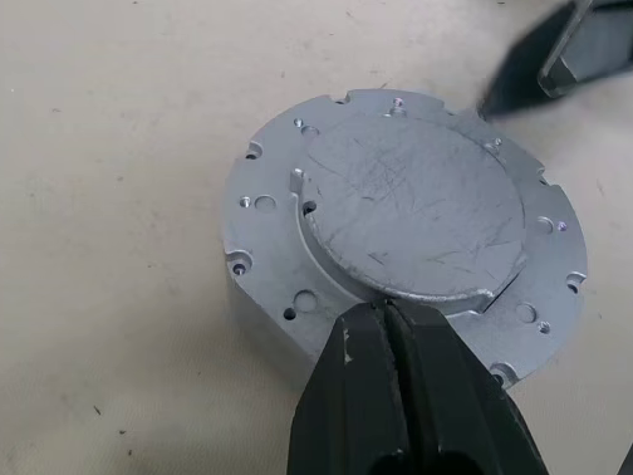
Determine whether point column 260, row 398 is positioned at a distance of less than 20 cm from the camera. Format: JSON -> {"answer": true}
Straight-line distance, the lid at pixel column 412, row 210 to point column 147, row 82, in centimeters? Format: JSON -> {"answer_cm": 10.8}
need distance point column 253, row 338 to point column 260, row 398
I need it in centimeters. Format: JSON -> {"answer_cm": 1.5}
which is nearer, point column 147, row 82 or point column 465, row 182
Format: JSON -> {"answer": "point column 465, row 182"}
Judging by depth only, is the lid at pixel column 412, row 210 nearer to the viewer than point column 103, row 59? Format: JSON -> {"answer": true}
